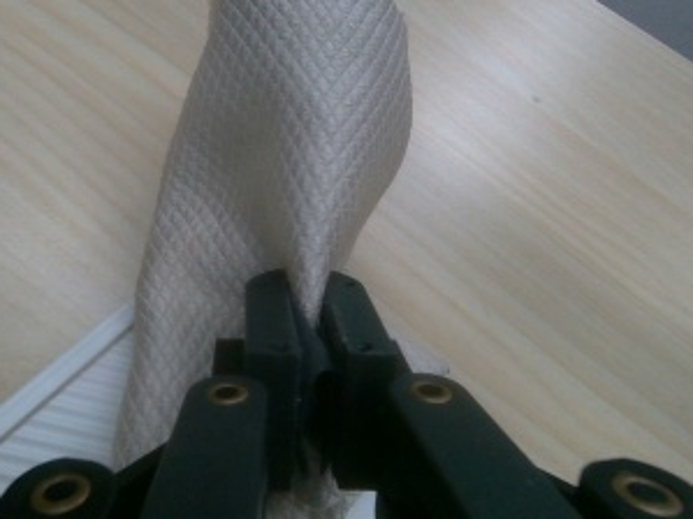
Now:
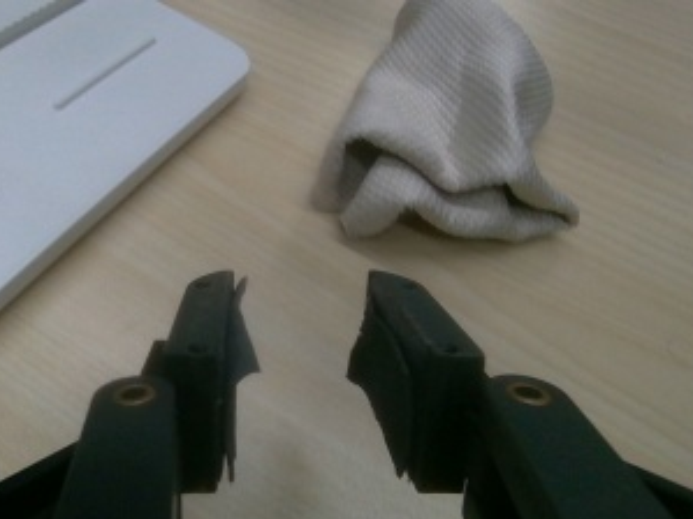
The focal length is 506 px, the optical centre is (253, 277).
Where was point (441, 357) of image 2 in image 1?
on the gripper
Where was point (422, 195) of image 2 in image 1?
moved
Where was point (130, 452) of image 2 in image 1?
on the gripper
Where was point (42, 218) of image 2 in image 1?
out of view
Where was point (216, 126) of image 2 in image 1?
out of view
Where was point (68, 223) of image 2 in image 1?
out of view
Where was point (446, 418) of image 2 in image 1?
on the gripper
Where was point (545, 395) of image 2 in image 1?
on the gripper
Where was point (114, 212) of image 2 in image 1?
out of view
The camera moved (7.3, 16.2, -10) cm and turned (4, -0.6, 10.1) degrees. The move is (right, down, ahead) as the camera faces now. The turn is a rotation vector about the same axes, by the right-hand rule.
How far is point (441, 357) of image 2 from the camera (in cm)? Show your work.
In image 1: it moves with the camera, so can't triangulate
Depth ~ 6.9 cm
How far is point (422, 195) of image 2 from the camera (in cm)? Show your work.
In image 1: it moved, so can't triangulate
Depth ~ 16.8 cm
